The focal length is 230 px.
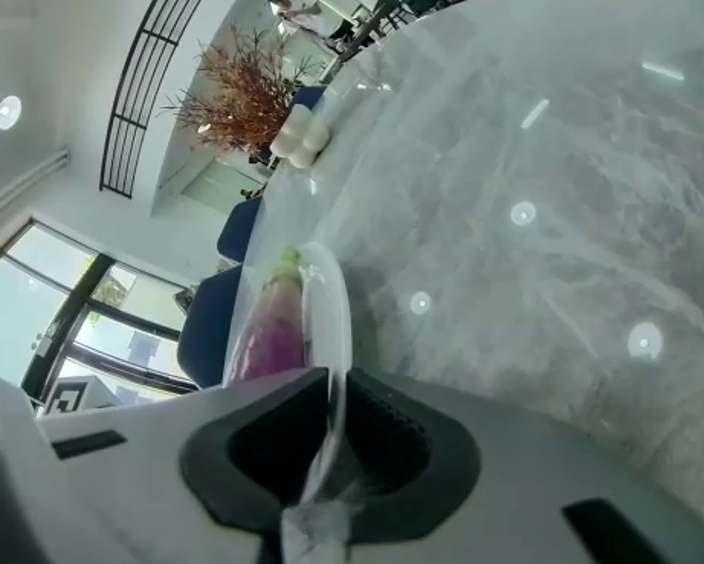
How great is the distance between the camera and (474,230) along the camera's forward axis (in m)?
0.100

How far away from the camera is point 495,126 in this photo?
0.102 metres

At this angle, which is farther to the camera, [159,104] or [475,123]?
[159,104]

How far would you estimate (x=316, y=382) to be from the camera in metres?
0.094

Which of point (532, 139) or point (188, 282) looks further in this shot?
point (188, 282)

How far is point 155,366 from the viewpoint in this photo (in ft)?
8.505

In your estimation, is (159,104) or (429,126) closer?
(429,126)

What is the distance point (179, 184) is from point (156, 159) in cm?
123.0

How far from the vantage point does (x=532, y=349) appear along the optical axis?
6.7cm

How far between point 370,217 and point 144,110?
15.816 ft

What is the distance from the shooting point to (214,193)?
5025mm

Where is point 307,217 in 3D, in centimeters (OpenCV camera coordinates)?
(-5.8, -8.4, 29.0)

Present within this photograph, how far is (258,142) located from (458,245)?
0.376 meters

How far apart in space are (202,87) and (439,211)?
4.755m

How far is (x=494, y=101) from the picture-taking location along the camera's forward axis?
4.14 inches

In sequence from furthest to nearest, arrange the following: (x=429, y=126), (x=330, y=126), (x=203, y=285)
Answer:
(x=203, y=285)
(x=330, y=126)
(x=429, y=126)

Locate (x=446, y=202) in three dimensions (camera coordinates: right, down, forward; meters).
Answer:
(0.052, -0.043, 0.118)

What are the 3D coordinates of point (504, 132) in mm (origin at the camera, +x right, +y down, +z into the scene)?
(83, -77, 96)

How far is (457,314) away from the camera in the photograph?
95 mm

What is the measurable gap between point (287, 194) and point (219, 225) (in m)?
5.196

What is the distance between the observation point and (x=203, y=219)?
4.423 meters

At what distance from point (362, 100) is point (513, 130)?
29.8cm

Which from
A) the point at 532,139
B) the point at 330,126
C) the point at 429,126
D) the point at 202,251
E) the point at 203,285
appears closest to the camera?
the point at 532,139
